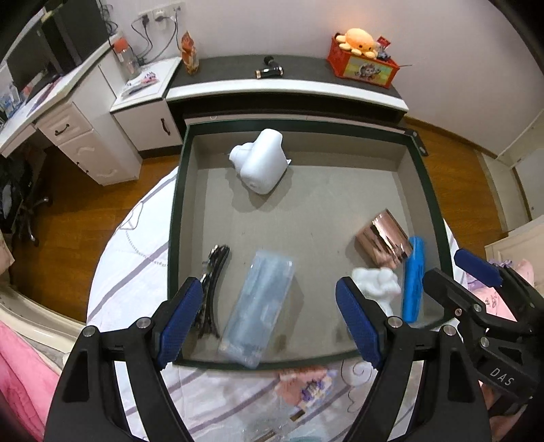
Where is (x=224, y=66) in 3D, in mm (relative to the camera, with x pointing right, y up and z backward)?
(-208, 765, -791)

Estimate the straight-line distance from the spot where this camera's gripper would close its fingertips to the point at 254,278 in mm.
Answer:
18

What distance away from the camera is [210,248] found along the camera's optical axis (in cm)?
21.0

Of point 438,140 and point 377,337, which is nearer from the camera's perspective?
point 377,337

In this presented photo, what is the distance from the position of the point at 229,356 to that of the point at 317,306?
10.2 cm

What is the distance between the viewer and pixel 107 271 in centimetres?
19.7

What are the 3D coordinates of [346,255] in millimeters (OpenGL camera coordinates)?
(86, -35, -213)

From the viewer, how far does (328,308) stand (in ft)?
0.639

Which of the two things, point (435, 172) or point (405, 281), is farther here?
point (435, 172)

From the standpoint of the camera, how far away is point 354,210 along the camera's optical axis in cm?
23.1

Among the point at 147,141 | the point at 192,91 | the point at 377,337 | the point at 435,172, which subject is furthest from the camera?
the point at 435,172

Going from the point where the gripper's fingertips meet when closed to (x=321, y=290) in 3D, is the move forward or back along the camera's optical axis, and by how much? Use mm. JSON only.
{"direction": "forward", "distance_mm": 70}

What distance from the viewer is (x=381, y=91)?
2.606 feet

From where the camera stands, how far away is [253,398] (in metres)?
0.162

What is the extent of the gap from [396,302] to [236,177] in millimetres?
237

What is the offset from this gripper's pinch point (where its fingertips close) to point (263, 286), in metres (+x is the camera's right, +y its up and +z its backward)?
(-0.003, -0.009, -0.013)

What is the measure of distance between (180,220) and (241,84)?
0.811 m

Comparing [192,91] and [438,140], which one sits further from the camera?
[438,140]

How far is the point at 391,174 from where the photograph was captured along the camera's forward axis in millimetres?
252

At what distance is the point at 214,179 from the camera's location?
23.5cm

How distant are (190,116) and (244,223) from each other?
850mm

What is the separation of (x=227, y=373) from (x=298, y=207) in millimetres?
195

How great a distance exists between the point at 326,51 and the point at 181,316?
128.3cm

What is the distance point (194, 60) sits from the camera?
719mm

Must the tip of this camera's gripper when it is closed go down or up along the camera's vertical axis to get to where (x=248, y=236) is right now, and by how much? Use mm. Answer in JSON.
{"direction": "up", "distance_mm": 22}

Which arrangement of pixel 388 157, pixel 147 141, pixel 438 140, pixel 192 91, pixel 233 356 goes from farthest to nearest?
pixel 438 140, pixel 147 141, pixel 192 91, pixel 388 157, pixel 233 356

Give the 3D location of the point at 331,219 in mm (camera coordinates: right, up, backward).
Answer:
(71, 5, -226)
